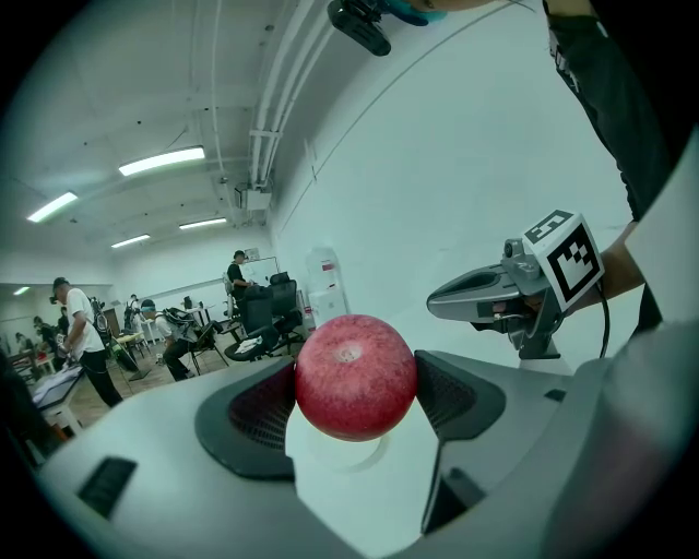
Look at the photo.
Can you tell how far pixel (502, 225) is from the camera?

52 cm.

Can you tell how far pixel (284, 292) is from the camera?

240 cm.

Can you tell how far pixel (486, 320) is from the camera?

14 cm.

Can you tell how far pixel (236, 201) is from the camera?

305 cm.

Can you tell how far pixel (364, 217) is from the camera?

122 cm.

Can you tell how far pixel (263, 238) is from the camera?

496 cm.

